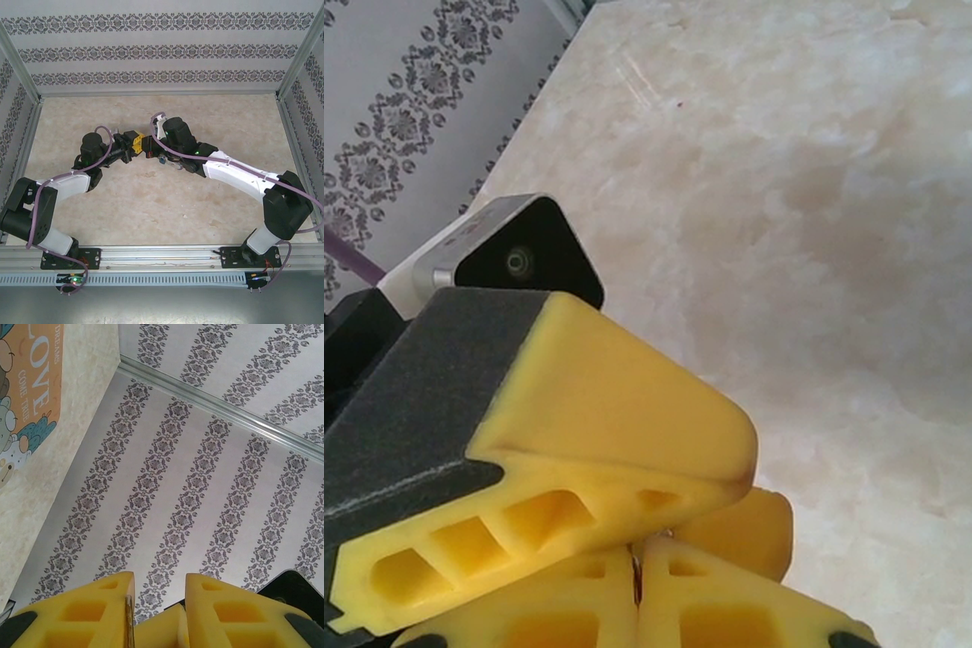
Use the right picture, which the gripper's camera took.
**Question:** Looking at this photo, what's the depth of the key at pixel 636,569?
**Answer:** 0.079 m

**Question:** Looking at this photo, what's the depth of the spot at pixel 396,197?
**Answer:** 0.611 m

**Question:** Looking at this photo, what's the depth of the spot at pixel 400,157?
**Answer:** 0.605 m

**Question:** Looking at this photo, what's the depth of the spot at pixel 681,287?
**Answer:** 0.395 m

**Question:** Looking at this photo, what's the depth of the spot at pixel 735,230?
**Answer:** 0.394 m

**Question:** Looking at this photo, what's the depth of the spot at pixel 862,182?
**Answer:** 0.358 m

